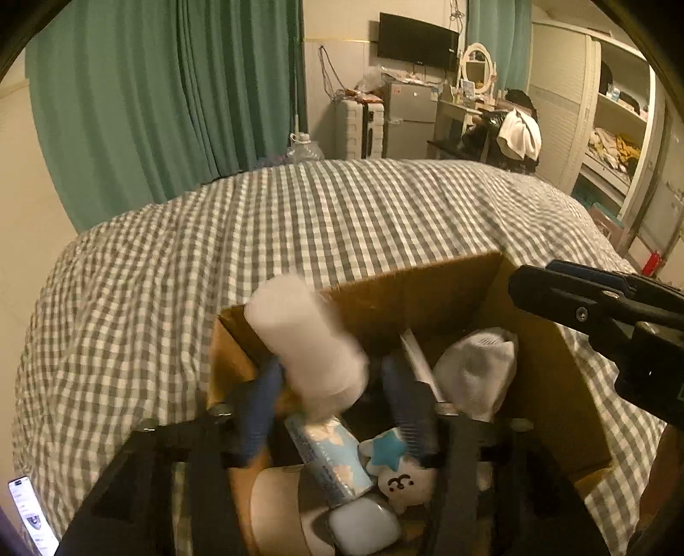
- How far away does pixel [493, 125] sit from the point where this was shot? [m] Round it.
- From the viewpoint of this photo, pixel [493, 125] is 1.07 meters away.
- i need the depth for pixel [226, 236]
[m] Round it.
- Relative to the camera, pixel [226, 236] sits at a depth of 0.33 meters.
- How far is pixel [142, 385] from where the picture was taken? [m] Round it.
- Measured from the camera, pixel [142, 385] is 0.18 meters away.
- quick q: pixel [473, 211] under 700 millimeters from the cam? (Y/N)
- Y
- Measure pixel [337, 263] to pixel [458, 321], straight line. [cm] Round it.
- Going straight from pixel [337, 263] to pixel [458, 321] covers 14 centimeters.
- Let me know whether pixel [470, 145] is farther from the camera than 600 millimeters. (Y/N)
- Y
